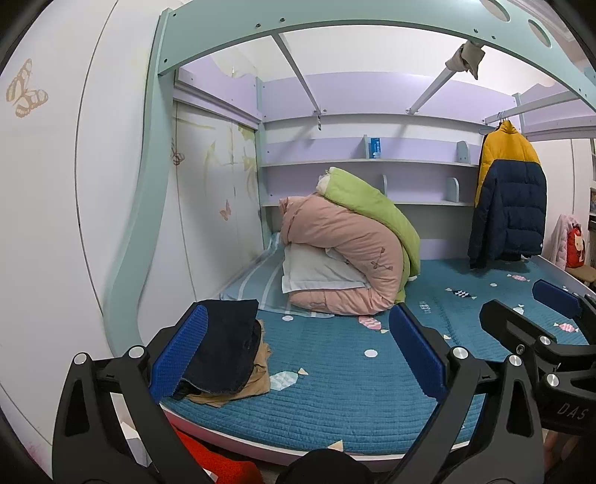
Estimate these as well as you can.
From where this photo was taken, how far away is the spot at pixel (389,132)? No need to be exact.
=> 1.08 metres
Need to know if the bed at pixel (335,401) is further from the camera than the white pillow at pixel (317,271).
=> no
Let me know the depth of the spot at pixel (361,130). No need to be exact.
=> 1.11 metres
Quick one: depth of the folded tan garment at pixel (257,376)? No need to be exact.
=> 0.52 metres
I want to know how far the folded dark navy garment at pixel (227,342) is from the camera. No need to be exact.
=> 0.53 metres
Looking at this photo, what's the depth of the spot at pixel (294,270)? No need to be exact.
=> 0.84 metres
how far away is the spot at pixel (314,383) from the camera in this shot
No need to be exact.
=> 0.54 metres
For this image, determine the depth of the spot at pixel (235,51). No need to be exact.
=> 0.82 metres
